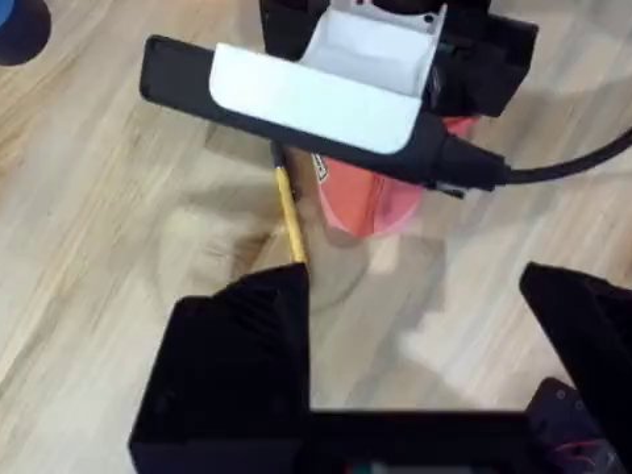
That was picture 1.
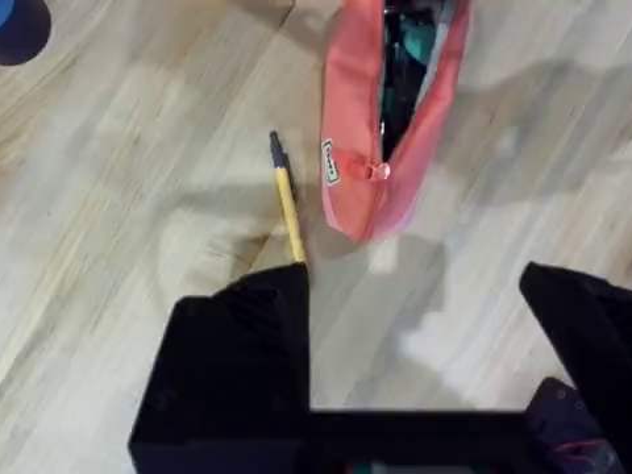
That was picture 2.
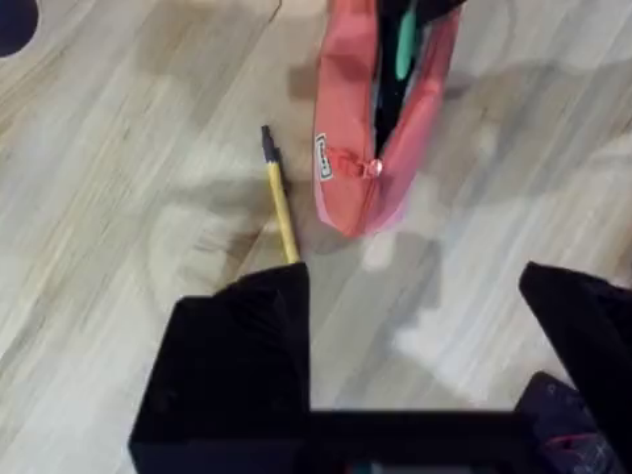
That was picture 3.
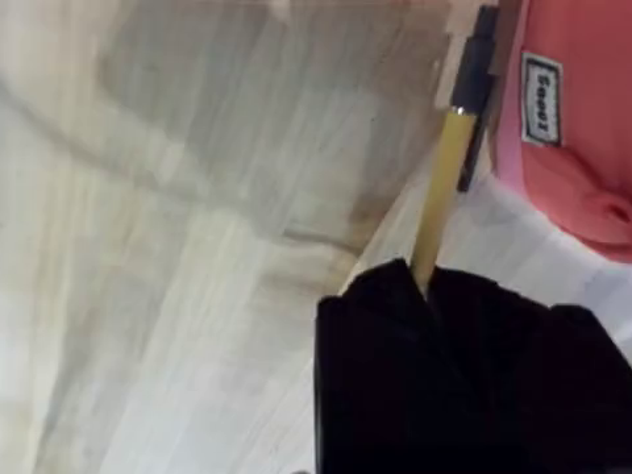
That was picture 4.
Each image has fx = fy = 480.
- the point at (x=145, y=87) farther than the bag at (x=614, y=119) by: 4.6cm.
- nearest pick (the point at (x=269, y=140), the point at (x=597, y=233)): The point at (x=597, y=233).
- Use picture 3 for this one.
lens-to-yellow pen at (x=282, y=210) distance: 42.5cm.
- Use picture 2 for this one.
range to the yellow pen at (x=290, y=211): 42.8cm.
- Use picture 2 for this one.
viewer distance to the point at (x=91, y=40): 42.6cm.
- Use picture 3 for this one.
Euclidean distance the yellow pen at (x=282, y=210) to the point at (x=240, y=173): 5.1cm.
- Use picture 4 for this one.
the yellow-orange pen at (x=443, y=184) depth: 18.7cm.
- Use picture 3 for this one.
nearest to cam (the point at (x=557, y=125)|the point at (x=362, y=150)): The point at (x=362, y=150).
